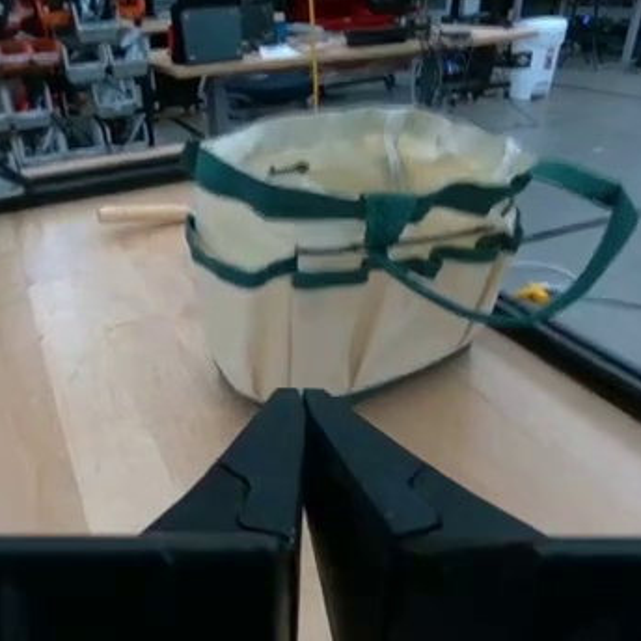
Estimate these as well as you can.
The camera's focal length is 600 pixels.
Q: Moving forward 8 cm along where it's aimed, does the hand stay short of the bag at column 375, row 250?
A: yes
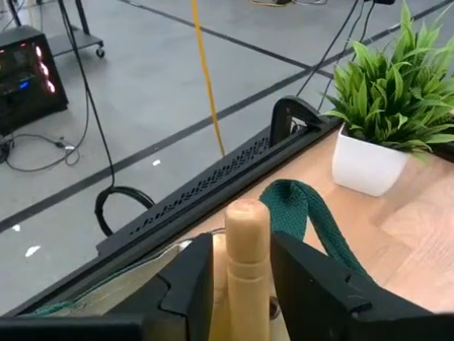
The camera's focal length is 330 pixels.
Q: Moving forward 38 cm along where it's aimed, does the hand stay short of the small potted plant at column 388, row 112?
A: no
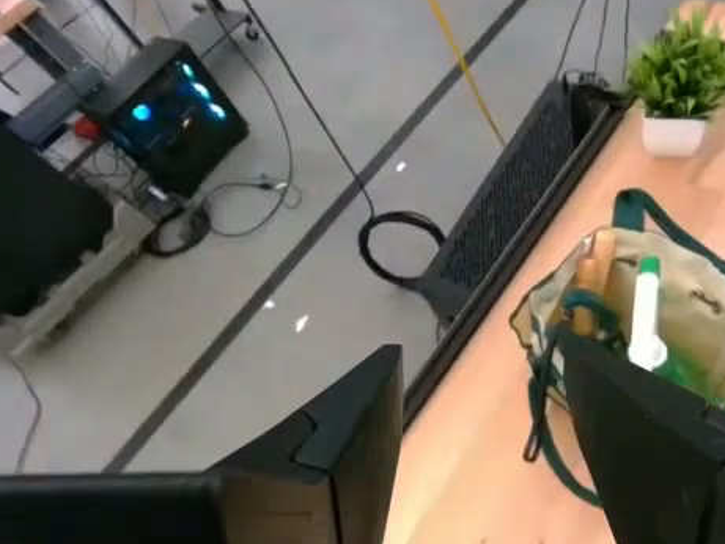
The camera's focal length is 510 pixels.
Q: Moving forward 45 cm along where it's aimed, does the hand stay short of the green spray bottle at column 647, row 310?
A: no
